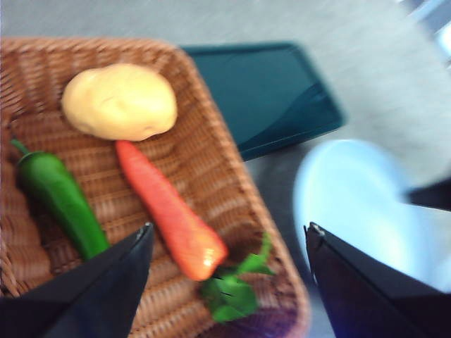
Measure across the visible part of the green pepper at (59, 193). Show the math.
True span: about 2.8 cm
Edge pixels: (44, 207), (74, 181)
Span in the image = sqrt((74 - 44)^2 + (207 - 181)^2) = 40 px
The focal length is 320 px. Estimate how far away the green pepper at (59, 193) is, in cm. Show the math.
Depth = focal length * true span / span in the image = 320 * 2.8 / 40 = 22.4 cm
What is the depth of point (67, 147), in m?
0.282
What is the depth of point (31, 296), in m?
0.062
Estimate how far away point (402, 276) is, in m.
0.074
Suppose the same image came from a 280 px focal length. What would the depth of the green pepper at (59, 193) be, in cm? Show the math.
Depth = focal length * true span / span in the image = 280 * 2.8 / 40 = 19.6 cm
